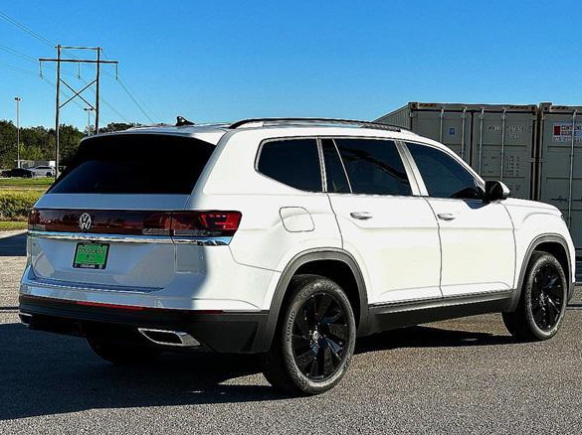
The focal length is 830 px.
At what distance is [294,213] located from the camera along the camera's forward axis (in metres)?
5.63

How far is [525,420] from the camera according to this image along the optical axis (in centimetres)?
523

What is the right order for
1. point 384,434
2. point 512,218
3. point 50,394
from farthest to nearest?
1. point 512,218
2. point 50,394
3. point 384,434

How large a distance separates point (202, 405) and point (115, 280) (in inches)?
40.9

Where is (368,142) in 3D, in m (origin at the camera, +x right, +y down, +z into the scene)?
(0.61, -0.59, 6.57)

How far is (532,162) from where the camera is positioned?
570 inches

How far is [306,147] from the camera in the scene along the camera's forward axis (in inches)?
239

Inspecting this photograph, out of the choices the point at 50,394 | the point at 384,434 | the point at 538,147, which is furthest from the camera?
the point at 538,147

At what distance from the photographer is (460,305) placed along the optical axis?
6.98 metres

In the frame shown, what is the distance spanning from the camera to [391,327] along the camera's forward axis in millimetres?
6457

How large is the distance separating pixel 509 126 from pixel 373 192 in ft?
28.7

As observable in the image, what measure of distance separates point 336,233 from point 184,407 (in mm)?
1575

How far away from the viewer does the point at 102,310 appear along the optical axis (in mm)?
5406

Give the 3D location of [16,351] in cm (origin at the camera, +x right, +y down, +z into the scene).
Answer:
(-244, 119, 742)

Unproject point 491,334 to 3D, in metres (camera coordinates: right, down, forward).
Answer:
(2.03, 1.18, 8.42)

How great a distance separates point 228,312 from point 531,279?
3664 millimetres

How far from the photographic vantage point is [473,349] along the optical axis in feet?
25.1

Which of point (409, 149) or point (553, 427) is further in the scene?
point (409, 149)

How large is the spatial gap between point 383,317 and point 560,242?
2775 mm

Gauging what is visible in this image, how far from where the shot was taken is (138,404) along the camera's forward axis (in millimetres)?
5656

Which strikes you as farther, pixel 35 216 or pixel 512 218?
pixel 512 218

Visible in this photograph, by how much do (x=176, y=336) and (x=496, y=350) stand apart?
3529 mm
